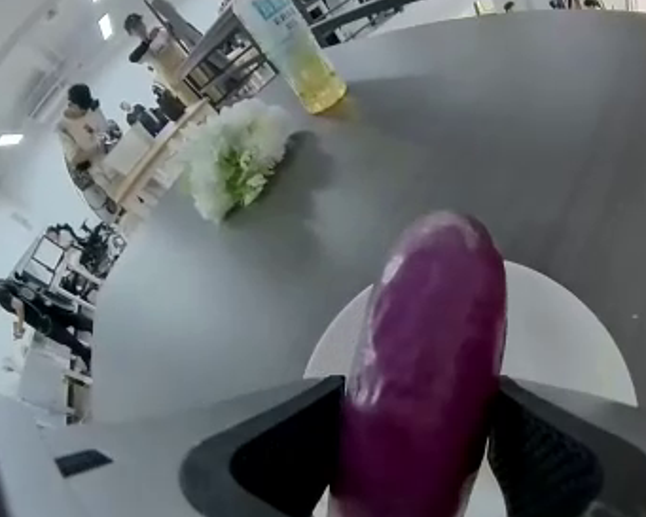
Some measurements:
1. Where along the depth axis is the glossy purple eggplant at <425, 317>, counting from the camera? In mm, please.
82 mm
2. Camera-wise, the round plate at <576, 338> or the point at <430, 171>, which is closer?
The round plate at <576, 338>
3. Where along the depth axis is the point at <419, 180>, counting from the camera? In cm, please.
19.7 cm
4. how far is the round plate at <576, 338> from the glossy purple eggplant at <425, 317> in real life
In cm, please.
7.4 cm
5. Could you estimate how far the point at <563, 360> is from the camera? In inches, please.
3.5 in
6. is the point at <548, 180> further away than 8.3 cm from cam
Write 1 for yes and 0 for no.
1
